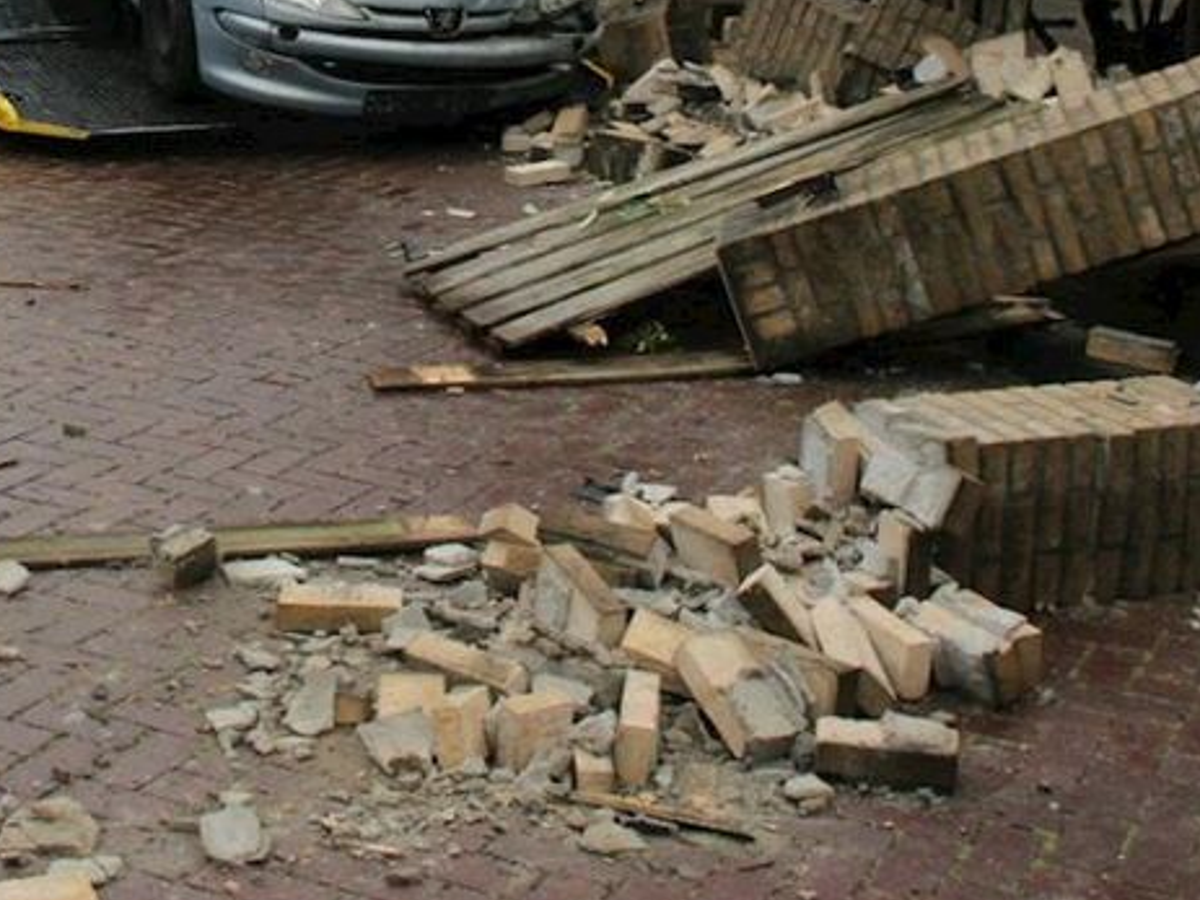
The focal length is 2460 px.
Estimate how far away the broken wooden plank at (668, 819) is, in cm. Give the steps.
Opposite edges: (581, 799), (758, 840)
Actual size ≈ 30.2 cm
Size in the image = √((758 - 581)² + (840 - 799)²) = 182 px
Distance = focal length × actual size / size in the image = 2460 × 30.2 / 182 = 408.2 cm
